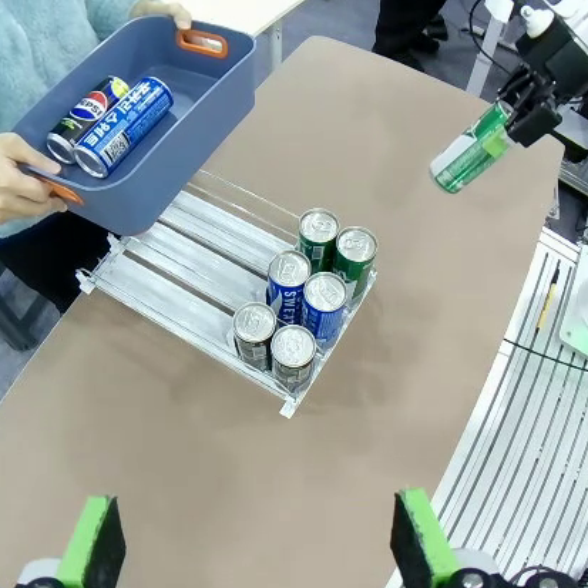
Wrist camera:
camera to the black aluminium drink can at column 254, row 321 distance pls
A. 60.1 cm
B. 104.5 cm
A. 60.1 cm
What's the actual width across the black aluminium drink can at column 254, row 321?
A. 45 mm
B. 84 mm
A. 45 mm
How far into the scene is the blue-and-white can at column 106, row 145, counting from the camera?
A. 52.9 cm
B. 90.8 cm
A. 52.9 cm
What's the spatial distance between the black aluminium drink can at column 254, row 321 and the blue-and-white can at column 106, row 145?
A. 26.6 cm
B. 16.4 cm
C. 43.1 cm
A. 26.6 cm
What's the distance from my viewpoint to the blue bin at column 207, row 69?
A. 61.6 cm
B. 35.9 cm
A. 61.6 cm
